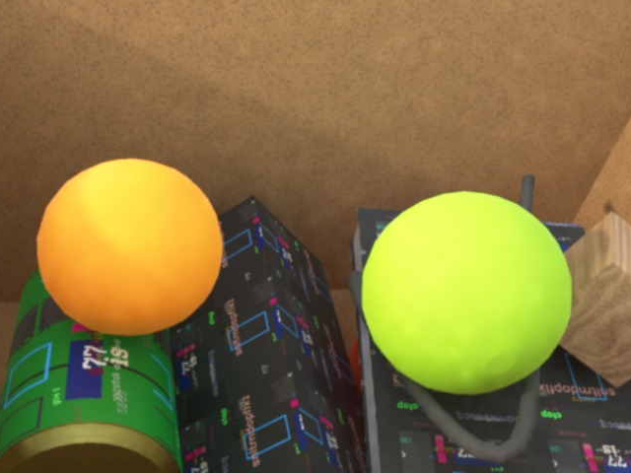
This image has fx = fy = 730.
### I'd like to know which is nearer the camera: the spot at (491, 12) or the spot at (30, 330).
spot at (30, 330)

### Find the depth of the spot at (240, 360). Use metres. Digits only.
0.32

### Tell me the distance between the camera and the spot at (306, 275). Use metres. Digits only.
0.38

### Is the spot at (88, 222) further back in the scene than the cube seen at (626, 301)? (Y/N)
N

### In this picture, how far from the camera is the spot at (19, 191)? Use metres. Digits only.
0.37

